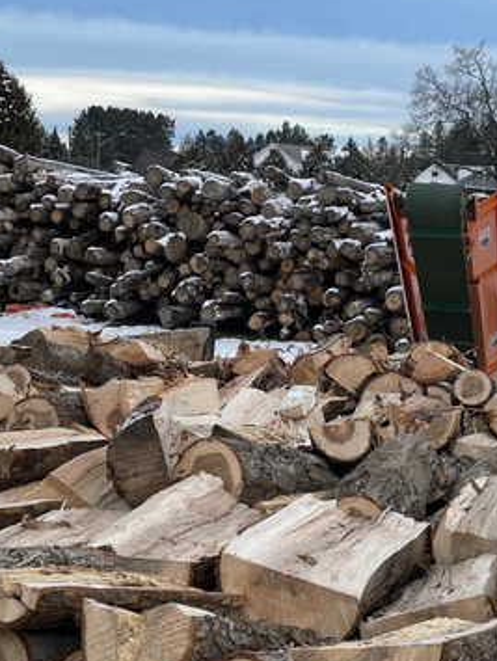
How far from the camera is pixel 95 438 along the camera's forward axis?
380cm

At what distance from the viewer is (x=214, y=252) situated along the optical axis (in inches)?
525

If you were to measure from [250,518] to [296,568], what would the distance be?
1.70 ft

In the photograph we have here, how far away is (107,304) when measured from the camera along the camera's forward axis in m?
13.7

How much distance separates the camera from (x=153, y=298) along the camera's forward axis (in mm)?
13839

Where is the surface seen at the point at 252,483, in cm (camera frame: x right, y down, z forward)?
(1, 42, 333)

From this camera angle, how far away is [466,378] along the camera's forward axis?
16.5ft

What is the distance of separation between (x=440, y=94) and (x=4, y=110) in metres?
25.2

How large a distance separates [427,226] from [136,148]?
52.1 meters

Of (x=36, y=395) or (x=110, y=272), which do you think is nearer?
(x=36, y=395)

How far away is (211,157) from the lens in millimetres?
22212

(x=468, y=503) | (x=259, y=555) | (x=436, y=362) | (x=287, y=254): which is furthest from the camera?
(x=287, y=254)

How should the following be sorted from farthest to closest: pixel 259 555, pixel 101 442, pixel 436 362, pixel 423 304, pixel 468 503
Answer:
pixel 423 304 → pixel 436 362 → pixel 101 442 → pixel 468 503 → pixel 259 555

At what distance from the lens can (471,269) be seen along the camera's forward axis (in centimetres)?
750

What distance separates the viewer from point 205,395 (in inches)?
186

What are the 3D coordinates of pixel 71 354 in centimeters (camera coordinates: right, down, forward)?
(-82, 11, 543)

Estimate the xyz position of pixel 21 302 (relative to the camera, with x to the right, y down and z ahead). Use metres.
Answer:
(-2.81, -0.35, 14.48)

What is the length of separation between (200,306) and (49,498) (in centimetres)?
1002

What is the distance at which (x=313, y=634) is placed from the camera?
2.43m

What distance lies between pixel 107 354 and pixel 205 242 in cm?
820

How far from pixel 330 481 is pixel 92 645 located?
176cm

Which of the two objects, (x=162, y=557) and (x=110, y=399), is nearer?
(x=162, y=557)

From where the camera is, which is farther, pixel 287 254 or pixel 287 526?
pixel 287 254
